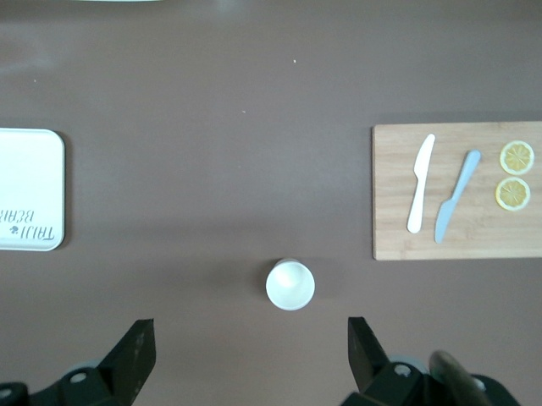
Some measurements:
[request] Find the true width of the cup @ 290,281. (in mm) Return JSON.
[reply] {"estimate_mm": 79}
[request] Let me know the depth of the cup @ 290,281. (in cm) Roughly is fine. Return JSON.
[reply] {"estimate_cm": 57}
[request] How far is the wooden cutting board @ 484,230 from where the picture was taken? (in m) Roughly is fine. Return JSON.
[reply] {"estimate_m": 0.58}
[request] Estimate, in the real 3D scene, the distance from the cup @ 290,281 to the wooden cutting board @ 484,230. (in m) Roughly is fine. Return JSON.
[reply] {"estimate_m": 0.36}
